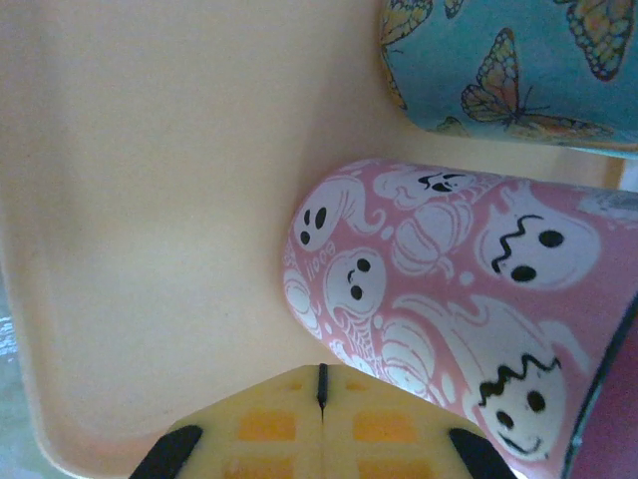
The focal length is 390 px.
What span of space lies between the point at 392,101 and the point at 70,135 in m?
0.12

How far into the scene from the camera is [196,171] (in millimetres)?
135

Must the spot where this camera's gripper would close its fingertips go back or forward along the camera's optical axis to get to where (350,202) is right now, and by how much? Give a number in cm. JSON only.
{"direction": "forward", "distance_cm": 3.9}

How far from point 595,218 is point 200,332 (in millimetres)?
132

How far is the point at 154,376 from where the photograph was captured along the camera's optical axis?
145mm

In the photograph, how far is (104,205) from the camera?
0.12 meters

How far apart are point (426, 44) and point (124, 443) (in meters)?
0.18

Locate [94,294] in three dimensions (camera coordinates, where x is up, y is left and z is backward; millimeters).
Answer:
(-18, 73, -127)

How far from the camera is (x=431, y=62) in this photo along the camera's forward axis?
140mm

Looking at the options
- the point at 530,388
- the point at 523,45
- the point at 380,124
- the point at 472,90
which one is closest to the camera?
the point at 530,388

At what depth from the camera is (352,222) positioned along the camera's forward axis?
12.8 centimetres

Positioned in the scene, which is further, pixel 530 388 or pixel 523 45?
pixel 523 45

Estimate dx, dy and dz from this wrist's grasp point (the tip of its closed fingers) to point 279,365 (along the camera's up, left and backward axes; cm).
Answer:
(-2.8, 1.9, -8.2)

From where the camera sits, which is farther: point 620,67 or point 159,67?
point 159,67

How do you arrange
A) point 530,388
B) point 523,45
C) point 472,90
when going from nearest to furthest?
point 530,388
point 523,45
point 472,90

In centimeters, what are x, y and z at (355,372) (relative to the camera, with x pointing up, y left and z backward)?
(-2.9, -0.8, -8.5)

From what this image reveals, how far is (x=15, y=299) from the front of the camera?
11.5cm

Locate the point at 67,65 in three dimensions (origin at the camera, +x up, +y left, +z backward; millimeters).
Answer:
(48, 70, -108)

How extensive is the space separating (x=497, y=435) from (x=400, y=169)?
0.09 metres

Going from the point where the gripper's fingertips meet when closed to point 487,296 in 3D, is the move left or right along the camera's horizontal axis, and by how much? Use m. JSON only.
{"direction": "right", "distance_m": 0.036}

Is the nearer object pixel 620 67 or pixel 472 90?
pixel 620 67

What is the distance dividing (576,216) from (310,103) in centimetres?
10.2

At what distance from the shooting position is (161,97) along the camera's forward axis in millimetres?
123

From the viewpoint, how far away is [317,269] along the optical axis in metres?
0.13

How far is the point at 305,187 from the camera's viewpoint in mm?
161

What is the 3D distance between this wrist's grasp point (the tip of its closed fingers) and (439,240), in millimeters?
42

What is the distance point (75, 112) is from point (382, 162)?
102mm
